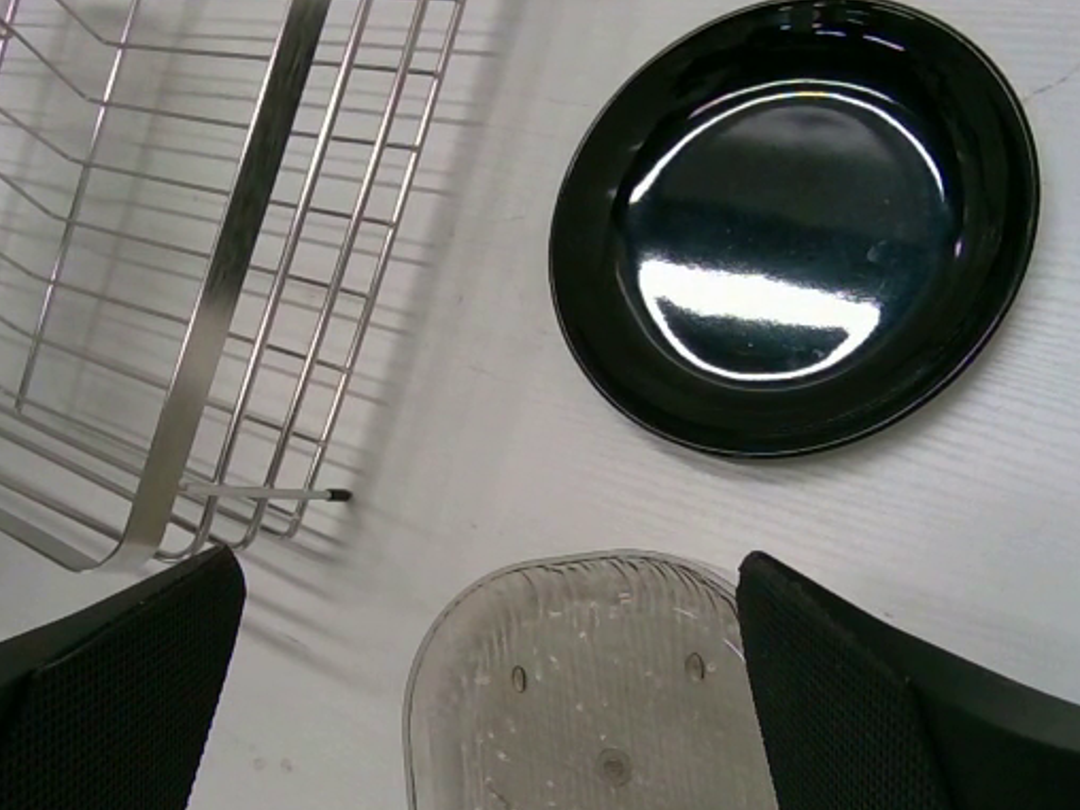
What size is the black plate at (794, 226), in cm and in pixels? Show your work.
True size ≈ 14.8 cm
Edges: (616, 405), (973, 47)
Size in the image = √((973 - 616)² + (405 - 47)²) = 506 px
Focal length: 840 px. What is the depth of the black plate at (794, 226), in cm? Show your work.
Depth = focal length × true size / size in the image = 840 × 14.8 / 506 = 24.6 cm
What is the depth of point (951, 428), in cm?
25.0
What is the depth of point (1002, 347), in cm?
24.6
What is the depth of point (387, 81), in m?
0.361
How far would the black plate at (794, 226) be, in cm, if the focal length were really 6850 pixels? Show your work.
Depth = focal length × true size / size in the image = 6850 × 14.8 / 506 = 200.4 cm
